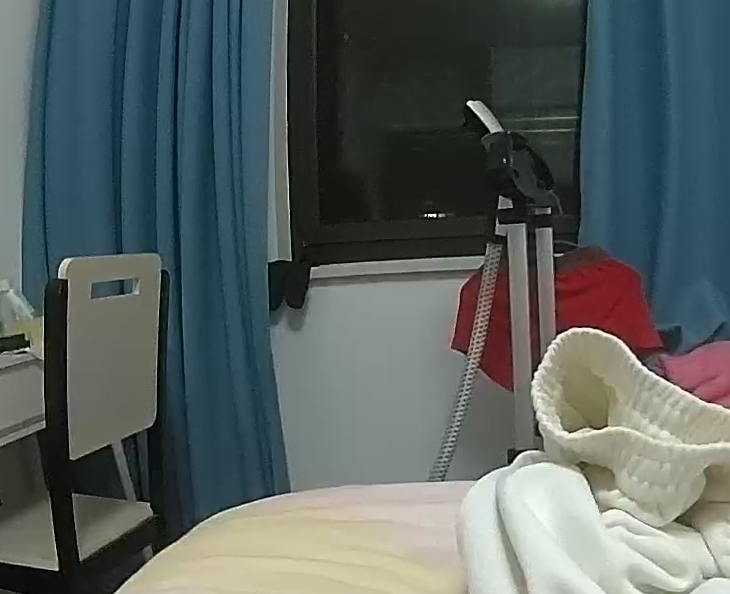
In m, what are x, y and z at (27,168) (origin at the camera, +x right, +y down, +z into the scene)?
(-1.059, -0.435, 2.160)

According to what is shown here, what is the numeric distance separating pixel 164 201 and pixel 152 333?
58.9 cm

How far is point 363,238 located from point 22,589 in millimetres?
1266

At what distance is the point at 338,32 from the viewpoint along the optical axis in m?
2.168

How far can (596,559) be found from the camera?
0.406 metres

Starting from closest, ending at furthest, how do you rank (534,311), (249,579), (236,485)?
(249,579)
(534,311)
(236,485)

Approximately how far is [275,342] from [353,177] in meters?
0.517

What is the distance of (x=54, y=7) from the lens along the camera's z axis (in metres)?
2.170

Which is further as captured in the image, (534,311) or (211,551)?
(534,311)

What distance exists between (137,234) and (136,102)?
0.390m

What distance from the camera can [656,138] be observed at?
1760mm

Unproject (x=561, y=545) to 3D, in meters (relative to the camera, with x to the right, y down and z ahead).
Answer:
(0.116, 0.147, 0.417)

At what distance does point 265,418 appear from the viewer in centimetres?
200.8

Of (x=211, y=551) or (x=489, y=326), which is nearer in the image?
(x=211, y=551)

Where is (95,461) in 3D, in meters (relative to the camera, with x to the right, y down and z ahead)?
(-0.766, 0.424, 1.971)

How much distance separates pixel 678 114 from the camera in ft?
5.661

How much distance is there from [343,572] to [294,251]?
5.324 ft

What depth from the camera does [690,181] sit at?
1.740 m

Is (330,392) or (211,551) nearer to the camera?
(211,551)

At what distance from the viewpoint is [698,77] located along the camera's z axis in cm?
173.1

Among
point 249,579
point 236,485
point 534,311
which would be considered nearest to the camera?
point 249,579

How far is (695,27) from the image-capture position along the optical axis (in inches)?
67.82

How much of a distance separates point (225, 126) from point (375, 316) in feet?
2.192
